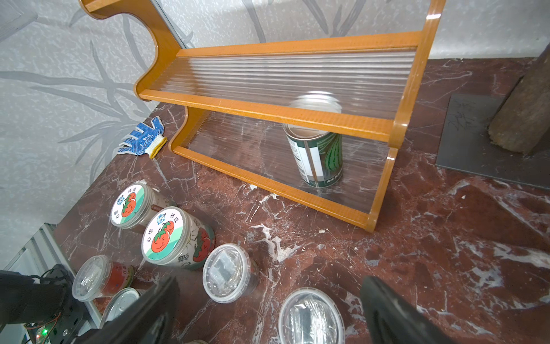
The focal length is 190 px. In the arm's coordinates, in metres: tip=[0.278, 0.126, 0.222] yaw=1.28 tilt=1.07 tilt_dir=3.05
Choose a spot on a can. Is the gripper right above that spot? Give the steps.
Can: at (316, 146)
Going straight down, the gripper lands at: (315, 297)
Gap right in the image ≈ 0.028 m
Gap up in the image ≈ 0.148 m
Image right, in the arm's axes = (cos(yaw), sin(yaw)) = (cos(1.28), sin(1.28)) = (0.287, 0.958)
Image up, in the arm's axes = (-sin(yaw), cos(yaw)) = (-0.958, 0.287)
Move = gap right × image right + gap up × image up = 0.028 × (0.287, 0.958) + 0.148 × (-0.958, 0.287) = (-0.134, 0.069) m
New position = tip + move = (0.278, 0.126) + (-0.134, 0.069) = (0.144, 0.195) m
Length of the move = √((-0.134)² + 0.069²) = 0.151 m
Lined up (within 0.02 m)? 0.151 ≥ 0.02, so no
